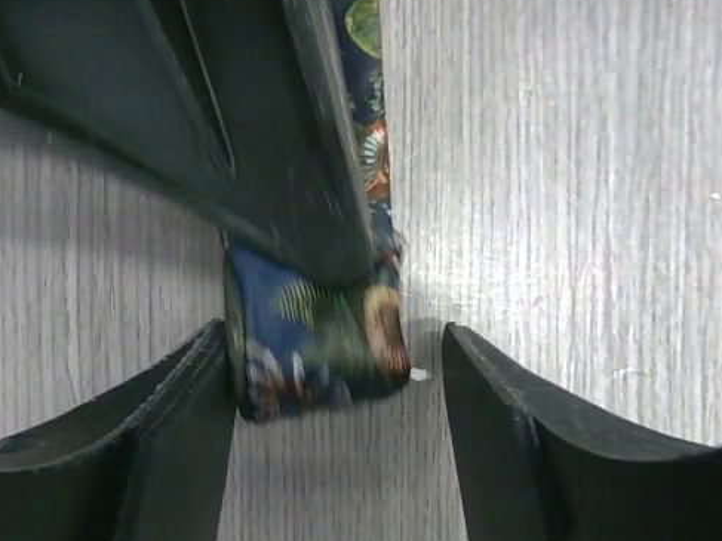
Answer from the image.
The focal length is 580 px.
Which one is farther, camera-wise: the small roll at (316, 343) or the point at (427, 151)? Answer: The point at (427, 151), by depth.
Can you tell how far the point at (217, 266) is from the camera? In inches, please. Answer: I'd say 6.0 inches.
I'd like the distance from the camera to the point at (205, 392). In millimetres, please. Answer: It's about 110 millimetres away.
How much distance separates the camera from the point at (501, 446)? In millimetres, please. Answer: Depth: 92 millimetres.
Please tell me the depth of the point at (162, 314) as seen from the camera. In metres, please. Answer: Close to 0.152 metres.
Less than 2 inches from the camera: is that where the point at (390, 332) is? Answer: No
